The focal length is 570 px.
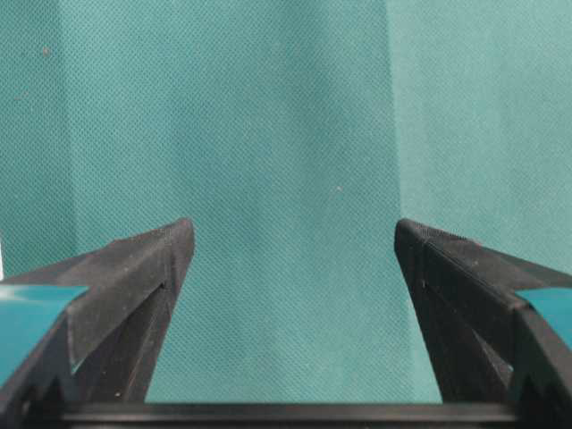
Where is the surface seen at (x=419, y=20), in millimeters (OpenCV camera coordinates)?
(56, -75, 222)

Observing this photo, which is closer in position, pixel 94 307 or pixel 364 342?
pixel 94 307

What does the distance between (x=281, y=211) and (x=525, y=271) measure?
11.6 centimetres

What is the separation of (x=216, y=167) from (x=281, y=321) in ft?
0.208

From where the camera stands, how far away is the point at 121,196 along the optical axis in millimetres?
215

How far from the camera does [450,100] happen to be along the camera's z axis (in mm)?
221

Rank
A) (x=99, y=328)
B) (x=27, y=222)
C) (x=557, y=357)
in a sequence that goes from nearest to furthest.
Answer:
(x=557, y=357), (x=99, y=328), (x=27, y=222)

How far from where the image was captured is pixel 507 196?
0.220 m

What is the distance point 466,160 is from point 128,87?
5.23 inches

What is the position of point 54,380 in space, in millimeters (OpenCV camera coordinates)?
(-36, 27, 91)

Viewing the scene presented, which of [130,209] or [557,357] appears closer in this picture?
[557,357]

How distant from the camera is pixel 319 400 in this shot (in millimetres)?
215

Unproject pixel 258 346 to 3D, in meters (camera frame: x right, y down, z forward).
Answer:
(-0.006, 0.051, 0.215)

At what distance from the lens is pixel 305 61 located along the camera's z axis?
220 millimetres

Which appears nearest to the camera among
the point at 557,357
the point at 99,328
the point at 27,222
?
the point at 557,357

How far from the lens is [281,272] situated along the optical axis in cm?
21.6

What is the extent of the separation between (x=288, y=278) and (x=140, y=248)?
3.65 inches

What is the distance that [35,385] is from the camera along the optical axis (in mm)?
89

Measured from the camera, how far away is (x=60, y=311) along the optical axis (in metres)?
0.095

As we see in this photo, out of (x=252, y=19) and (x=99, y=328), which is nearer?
(x=99, y=328)

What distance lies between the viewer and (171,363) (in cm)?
21.3

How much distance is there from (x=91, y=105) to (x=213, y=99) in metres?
0.046

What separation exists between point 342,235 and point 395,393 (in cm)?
6.3
